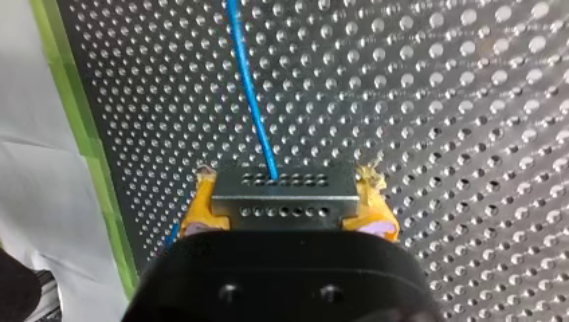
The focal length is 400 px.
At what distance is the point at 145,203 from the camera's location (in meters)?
0.517

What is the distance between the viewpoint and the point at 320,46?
0.335 meters

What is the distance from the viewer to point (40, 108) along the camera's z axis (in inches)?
21.32

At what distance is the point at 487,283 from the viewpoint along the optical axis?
0.344 metres

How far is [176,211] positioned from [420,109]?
0.315 metres

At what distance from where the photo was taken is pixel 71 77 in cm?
49.1

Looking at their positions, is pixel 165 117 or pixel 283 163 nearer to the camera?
pixel 283 163

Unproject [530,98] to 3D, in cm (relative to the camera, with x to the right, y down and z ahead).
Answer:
(16.8, -5.1, 27.9)

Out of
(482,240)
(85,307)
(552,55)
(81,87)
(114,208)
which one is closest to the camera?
(552,55)

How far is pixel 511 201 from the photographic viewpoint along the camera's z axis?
0.311 meters

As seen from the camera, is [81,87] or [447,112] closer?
[447,112]

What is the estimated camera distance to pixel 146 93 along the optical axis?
44.4cm

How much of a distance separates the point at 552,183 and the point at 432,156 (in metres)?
0.084

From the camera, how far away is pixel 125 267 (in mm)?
597

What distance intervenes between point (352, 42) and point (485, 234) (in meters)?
0.188

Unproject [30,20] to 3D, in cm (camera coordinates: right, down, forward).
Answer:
(-30.9, -18.3, 48.8)

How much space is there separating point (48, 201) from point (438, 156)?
0.575 meters

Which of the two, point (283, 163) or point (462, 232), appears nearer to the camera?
point (462, 232)

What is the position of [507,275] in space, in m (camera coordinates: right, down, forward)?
(0.182, 0.085, 0.334)

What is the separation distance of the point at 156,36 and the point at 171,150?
123 mm

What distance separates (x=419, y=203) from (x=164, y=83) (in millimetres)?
283

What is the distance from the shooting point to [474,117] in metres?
0.300

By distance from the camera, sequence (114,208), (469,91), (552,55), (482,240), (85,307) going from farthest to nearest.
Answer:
1. (85,307)
2. (114,208)
3. (482,240)
4. (469,91)
5. (552,55)
